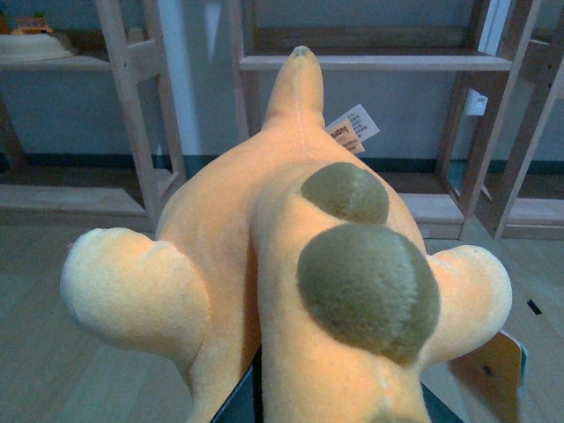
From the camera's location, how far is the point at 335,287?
0.187 feet

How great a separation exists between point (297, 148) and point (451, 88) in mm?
1175

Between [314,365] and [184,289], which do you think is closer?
[314,365]

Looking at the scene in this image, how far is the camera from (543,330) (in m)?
0.748

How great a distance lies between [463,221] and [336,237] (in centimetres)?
108.5

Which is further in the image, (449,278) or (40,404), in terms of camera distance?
(40,404)

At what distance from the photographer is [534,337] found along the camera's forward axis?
0.735m

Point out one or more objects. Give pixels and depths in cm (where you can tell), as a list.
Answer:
- white label [349,130]
- plush toy [282,265]: 6.7 cm

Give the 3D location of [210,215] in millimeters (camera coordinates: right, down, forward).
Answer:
(-26, 0, 126)

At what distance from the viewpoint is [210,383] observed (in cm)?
11.4

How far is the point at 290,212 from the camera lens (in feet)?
0.240

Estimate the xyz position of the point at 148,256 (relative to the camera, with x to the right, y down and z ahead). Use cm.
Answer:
(-4.6, 1.4, 12.1)

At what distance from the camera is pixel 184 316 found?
0.115m

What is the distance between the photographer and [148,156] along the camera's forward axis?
981mm

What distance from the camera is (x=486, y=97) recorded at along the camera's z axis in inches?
39.18

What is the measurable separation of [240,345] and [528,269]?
1.012 meters

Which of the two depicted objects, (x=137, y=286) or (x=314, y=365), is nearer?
(x=314, y=365)

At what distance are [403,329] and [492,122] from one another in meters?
1.068
